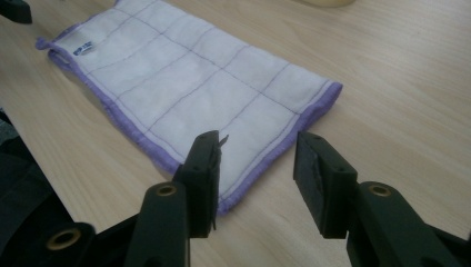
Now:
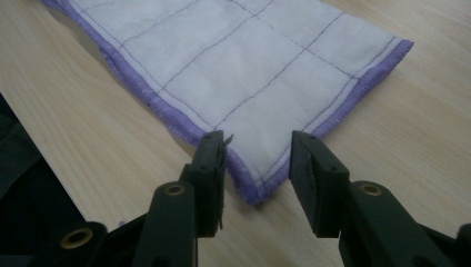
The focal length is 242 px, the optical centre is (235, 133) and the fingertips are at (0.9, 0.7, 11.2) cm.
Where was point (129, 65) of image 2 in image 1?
[122, 113]
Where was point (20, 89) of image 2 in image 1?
[38, 136]
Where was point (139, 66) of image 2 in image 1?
[130, 113]
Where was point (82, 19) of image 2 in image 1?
[88, 79]
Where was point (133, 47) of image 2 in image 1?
[127, 99]
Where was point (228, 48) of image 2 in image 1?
[200, 95]
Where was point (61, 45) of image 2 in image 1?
[72, 99]
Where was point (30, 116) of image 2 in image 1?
[44, 157]
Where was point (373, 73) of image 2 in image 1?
[311, 110]
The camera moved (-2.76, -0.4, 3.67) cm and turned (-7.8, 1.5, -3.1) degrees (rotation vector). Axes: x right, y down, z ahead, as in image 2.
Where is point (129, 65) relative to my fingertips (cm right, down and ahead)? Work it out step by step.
Same point in image 1: (122, 113)
Lens distortion: small
Corrected for the turn = (122, 113) rotated by (7.8, -1.5, 3.1) degrees = (114, 72)
Shift in x = 114 - 129 = -15 px
Pixels from centre = 114 - 235 = -121 px
Depth = (focal length × move right - pixels from centre × move ahead) / shift = (242 × (-2.76) - (-121) × 3.67) / (-15) = (-667.92 - (-444.07)) / (-15) = -223.85 / (-15) = 14.9 cm
Right of the camera = (x - centre x) × depth / focal length = (129 - 235) × 14.9 / 242 = -6.5 cm
Down from the camera = (y - centre y) × depth / focal length = (65 - 133) × 14.9 / 242 = -4.2 cm
From the fingertips = (right, down, depth) - fingertips = (-6.5, -4.2, 14.9) - (0.9, 0.7, 11.2) = (-7.4, -4.9, 3.7) cm
Between the fingers? no
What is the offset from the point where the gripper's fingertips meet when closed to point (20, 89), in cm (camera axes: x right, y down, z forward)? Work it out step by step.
Same point in image 1: (38, 136)
Lens distortion: small
Corrected for the turn = (38, 136) rotated by (7.8, -1.5, 3.1) degrees = (26, 91)
Shift in x = 26 - 20 = 6 px, too small to triangulate
Depth ≈ 16.1 cm
Right of the camera = (x - centre x) × depth / focal length = (20 - 235) × 16.1 / 242 = -14.3 cm
Down from the camera = (y - centre y) × depth / focal length = (89 - 133) × 16.1 / 242 = -2.9 cm
From the fingertips = (right, down, depth) - fingertips = (-14.3, -2.9, 16.1) - (0.9, 0.7, 11.2) = (-15.2, -3.6, 4.9) cm
Between the fingers? no
